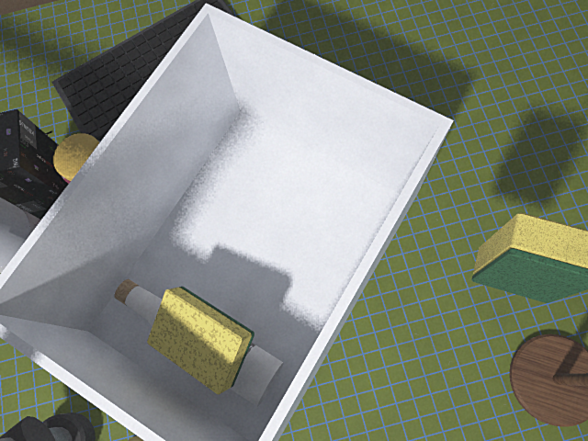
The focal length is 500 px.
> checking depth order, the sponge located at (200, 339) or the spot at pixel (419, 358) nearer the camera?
sponge located at (200, 339)
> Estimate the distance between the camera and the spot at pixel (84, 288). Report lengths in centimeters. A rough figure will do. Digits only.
61
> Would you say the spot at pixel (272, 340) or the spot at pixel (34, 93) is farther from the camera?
spot at pixel (34, 93)
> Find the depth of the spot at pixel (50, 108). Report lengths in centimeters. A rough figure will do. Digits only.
79
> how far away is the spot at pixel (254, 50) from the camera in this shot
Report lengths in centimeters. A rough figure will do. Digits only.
57
